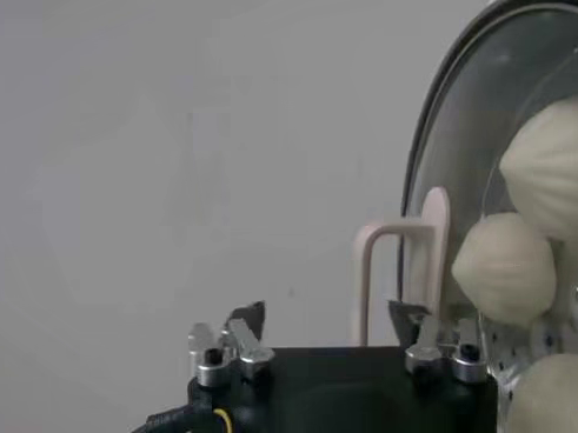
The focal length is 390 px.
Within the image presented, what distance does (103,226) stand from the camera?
0.51 metres

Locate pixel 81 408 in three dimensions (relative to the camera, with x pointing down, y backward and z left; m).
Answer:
(0.247, -0.505, 0.266)

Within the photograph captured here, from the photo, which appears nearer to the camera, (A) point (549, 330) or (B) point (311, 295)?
(A) point (549, 330)

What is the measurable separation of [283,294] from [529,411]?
34.1cm

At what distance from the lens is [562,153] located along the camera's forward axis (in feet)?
0.59

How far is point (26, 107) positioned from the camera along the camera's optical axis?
0.51m

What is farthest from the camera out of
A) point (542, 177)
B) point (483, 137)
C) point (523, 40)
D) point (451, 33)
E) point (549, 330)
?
point (451, 33)

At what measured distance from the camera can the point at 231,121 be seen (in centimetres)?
50.5

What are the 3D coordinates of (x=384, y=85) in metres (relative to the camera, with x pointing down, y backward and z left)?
(-0.170, -0.496, -0.124)

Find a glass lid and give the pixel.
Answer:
(459, 177)

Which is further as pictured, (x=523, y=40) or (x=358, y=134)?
(x=358, y=134)

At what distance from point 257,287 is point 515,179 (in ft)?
1.19

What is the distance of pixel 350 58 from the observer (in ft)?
1.63

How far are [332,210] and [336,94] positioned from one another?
5.89 inches

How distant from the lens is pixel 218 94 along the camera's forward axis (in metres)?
0.50

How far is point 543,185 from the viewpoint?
0.19 m

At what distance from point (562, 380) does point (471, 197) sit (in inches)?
6.02

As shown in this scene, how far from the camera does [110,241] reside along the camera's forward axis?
1.672 ft
